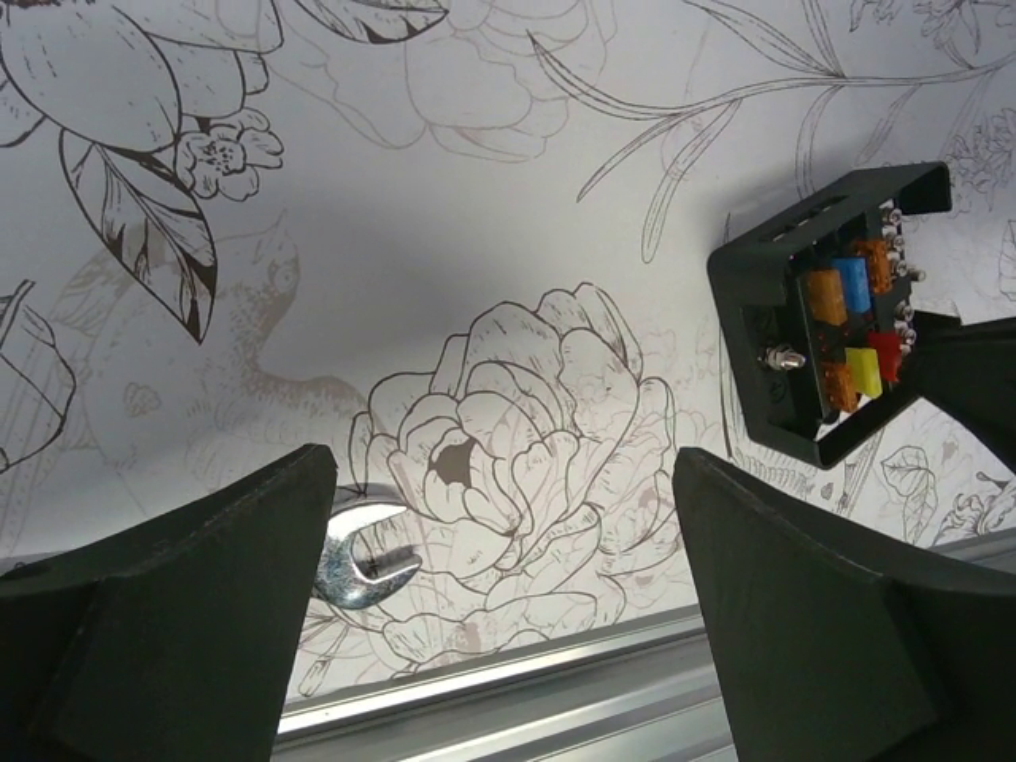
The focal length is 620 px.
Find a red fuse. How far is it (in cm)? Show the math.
Pixel: (883, 342)
Endpoints: (884, 332), (884, 378)
Apparent size = 378 − 332 = 46 px
Physical size ≈ 1.7 cm
Distance from the camera = focal length × physical size ÷ apparent size = 620 × 1.7 ÷ 46 = 22.9 cm
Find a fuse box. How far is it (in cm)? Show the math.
Pixel: (819, 324)
Endpoints: (820, 190), (877, 428)
Apparent size = √((877 − 820)² + (428 − 190)²) = 245 px
Physical size ≈ 9.2 cm
Distance from the camera = focal length × physical size ÷ apparent size = 620 × 9.2 ÷ 245 = 23.3 cm
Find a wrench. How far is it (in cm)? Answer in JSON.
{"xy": [343, 586], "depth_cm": 17.9}
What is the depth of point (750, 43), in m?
0.21
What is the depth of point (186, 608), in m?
0.08
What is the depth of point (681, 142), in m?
0.21
